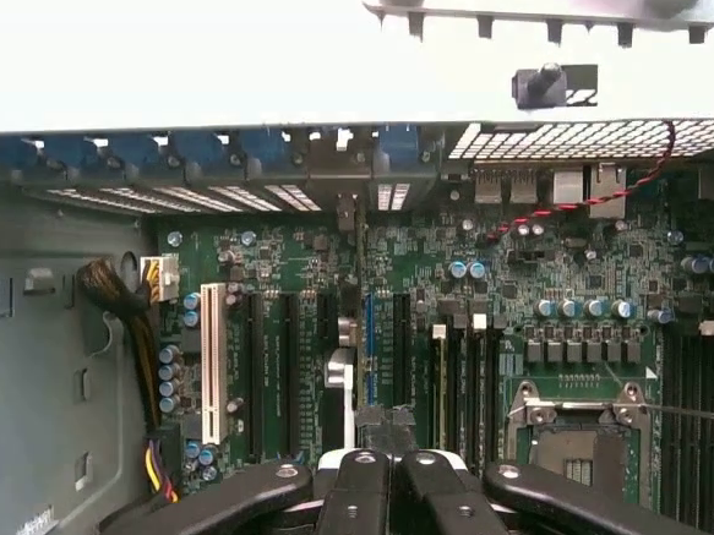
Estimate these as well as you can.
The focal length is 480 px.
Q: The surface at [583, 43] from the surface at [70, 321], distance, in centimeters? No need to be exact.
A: The surface at [70, 321] lies at a distance from the surface at [583, 43] of about 30 cm.
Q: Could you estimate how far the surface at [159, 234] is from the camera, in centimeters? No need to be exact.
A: The estimated depth of the surface at [159, 234] from the camera is 27 cm.
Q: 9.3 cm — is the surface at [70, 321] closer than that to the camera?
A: No
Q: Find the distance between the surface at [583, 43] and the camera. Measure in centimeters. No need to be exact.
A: The surface at [583, 43] appears at a camera distance of 28 cm.
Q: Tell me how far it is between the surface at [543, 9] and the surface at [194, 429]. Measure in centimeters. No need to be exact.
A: The direct distance between the surface at [543, 9] and the surface at [194, 429] works out to 31 cm.
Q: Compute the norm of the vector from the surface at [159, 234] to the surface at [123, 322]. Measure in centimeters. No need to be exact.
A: The 3D distance between the surface at [159, 234] and the surface at [123, 322] comes to 5 cm.
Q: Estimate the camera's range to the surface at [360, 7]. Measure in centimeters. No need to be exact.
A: The picture puts the surface at [360, 7] at a depth of 28 cm.
